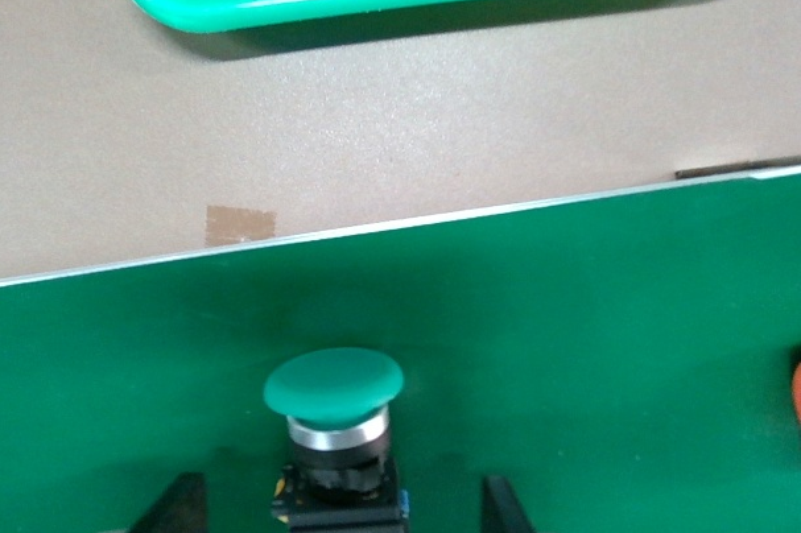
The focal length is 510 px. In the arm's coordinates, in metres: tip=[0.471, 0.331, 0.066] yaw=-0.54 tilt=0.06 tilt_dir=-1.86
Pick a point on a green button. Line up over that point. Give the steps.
Green button: at (333, 388)
Spot straight below the gripper: (348, 491)
Gap right in the image ≈ -0.003 m
Gap up in the image ≈ 0.039 m
Image right, in the arm's axes = (cos(yaw), sin(yaw)) = (cos(-0.54), sin(-0.54)) = (0.858, -0.514)
Image up, in the arm's axes = (-sin(yaw), cos(yaw)) = (0.514, 0.858)
Move = gap right * image right + gap up * image up = -0.003 * (0.858, -0.514) + 0.039 * (0.514, 0.858) = (0.017, 0.035) m
Goal = tip + move = (0.471, 0.331) + (0.017, 0.035) = (0.488, 0.366) m
Length of the move = sqrt(0.017^2 + 0.035^2) = 0.039 m
Lined up before the move (within 0.02 m)? 0.039 >= 0.02, so no
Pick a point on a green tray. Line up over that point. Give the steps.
Green tray: at (198, 9)
Spot straight below the gripper: (348, 491)
Gap right in the image ≈ -0.051 m
Gap up in the image ≈ 0.158 m
Image right, in the arm's axes = (cos(yaw), sin(yaw)) = (cos(-0.54), sin(-0.54)) = (0.858, -0.514)
Image up, in the arm's axes = (-sin(yaw), cos(yaw)) = (0.514, 0.858)
Move = gap right * image right + gap up * image up = -0.051 * (0.858, -0.514) + 0.158 * (0.514, 0.858) = (0.037, 0.162) m
Goal = tip + move = (0.471, 0.331) + (0.037, 0.162) = (0.508, 0.493) m
Length of the move = sqrt(0.037^2 + 0.162^2) = 0.166 m
Lined up before the move (within 0.02 m)? 0.166 >= 0.02, so no
